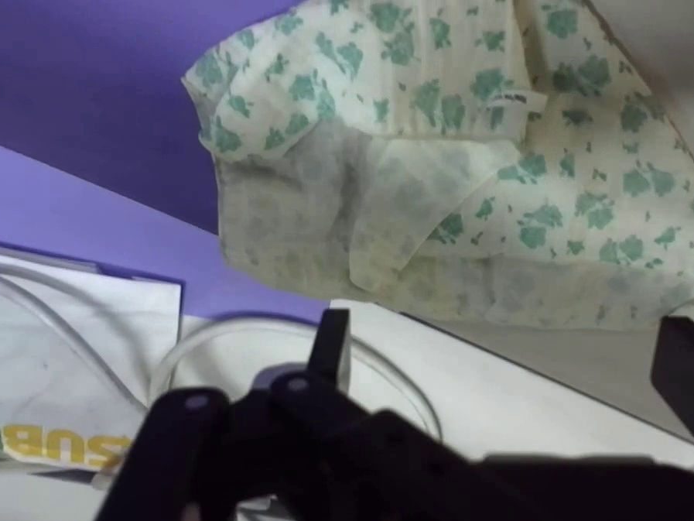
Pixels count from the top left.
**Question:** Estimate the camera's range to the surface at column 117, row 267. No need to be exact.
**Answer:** 34 centimetres

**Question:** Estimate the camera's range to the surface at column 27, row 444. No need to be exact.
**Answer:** 38 centimetres

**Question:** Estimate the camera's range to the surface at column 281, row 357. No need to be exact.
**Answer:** 36 centimetres

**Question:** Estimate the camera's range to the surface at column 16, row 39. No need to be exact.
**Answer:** 28 centimetres

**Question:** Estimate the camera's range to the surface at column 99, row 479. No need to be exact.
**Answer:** 38 centimetres

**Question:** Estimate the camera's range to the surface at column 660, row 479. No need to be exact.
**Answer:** 9 centimetres

